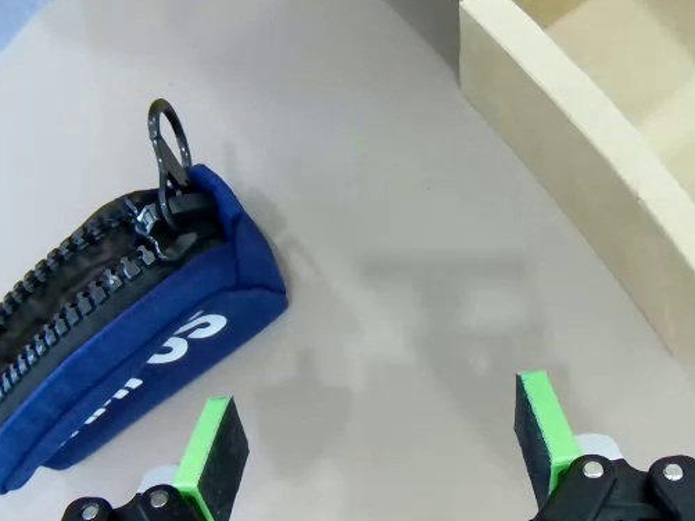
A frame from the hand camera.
### depth from camera for the navy pouch at column 111, row 342
Answer in a sentence.
The camera depth at the navy pouch at column 111, row 342 is 7.4 inches.

### quick q: the box at column 618, row 176 farther from cam than the spot at pixel column 383, row 108? True or false?
false

### How far is the spot at pixel column 81, row 160 from where the picture was taken? Answer in a sentence.
The camera depth at the spot at pixel column 81, row 160 is 11.6 inches.

### Where along the depth axis is the spot at pixel column 312, row 24, counting from the camera? Answer in a sentence.
The spot at pixel column 312, row 24 has a depth from the camera of 10.7 inches.

